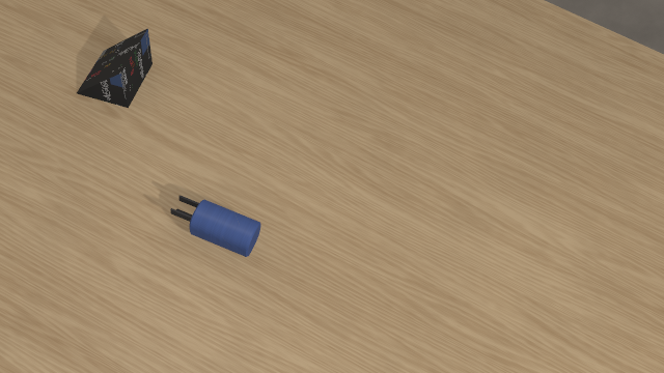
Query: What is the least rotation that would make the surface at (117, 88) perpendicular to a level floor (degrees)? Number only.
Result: 0
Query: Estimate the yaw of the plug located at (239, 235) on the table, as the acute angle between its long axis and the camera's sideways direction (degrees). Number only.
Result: 20
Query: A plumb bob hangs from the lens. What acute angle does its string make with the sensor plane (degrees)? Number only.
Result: 56
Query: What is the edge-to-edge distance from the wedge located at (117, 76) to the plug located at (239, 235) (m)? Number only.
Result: 0.112
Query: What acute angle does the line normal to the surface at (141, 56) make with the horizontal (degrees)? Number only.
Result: 0
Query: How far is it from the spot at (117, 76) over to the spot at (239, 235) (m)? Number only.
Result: 0.169
